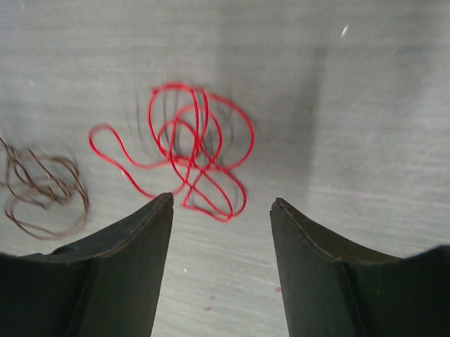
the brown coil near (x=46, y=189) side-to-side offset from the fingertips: left 15.8cm
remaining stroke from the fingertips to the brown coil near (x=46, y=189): 5.8cm
